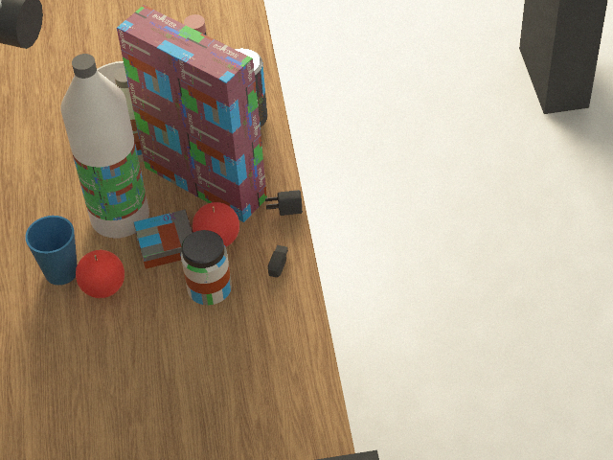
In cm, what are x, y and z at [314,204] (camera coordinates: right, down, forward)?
(1.9, -5.9, 307.5)

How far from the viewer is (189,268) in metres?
1.78

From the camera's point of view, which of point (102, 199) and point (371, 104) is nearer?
point (102, 199)

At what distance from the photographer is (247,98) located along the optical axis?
1775 millimetres

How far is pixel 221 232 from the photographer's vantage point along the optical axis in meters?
1.86

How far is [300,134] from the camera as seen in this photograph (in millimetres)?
3219

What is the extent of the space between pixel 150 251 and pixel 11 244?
217mm

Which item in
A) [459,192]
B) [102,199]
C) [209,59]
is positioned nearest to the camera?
[209,59]

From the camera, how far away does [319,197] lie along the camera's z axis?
121.55 inches

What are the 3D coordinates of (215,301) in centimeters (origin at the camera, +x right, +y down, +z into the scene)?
(-12.6, 9.9, 182.9)

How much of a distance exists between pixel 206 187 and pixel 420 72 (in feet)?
4.96

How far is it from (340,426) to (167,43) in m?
0.56

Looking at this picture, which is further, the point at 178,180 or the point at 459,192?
the point at 459,192

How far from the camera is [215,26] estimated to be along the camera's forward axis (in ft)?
7.24

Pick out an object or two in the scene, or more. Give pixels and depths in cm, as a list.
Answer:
- plug [278, 261]: 185.9 cm
- jar [206, 267]: 177.2 cm

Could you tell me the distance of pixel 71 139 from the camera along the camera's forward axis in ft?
5.85

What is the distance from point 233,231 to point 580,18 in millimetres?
1423

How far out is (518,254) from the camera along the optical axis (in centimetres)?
295.6
